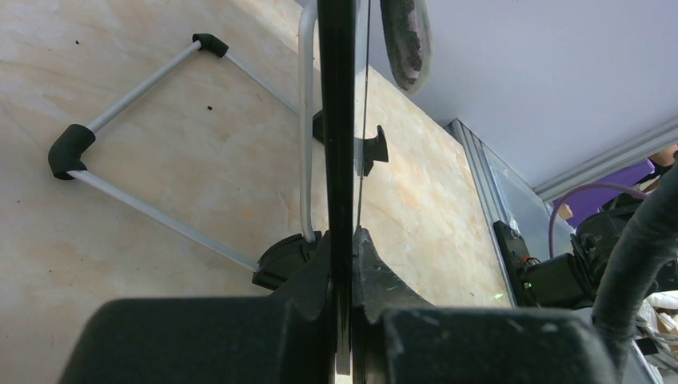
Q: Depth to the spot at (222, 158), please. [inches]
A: 8.4 inches
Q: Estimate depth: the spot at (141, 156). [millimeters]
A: 177 millimeters
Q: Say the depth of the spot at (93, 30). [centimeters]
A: 19.4 centimeters
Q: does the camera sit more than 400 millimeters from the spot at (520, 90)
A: Yes
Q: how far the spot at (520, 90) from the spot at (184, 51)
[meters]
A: 0.537 meters
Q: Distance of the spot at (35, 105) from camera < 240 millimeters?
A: Yes
